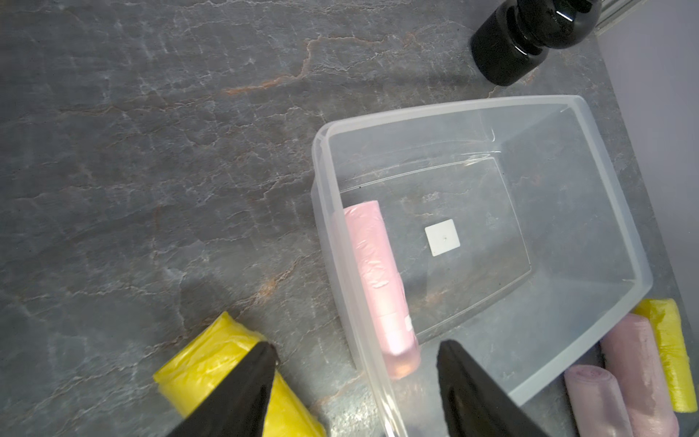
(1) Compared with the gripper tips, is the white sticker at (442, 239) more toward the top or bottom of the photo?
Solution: top
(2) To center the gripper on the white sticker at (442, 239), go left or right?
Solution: right
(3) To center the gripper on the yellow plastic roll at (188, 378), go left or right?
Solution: left
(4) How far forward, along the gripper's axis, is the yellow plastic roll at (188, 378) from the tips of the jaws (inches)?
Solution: 1
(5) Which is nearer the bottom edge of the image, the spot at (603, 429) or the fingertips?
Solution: the spot at (603, 429)
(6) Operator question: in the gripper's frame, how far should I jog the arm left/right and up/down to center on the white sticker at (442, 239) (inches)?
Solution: 4 right and 2 down
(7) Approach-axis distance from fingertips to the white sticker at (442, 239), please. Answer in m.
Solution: 0.17
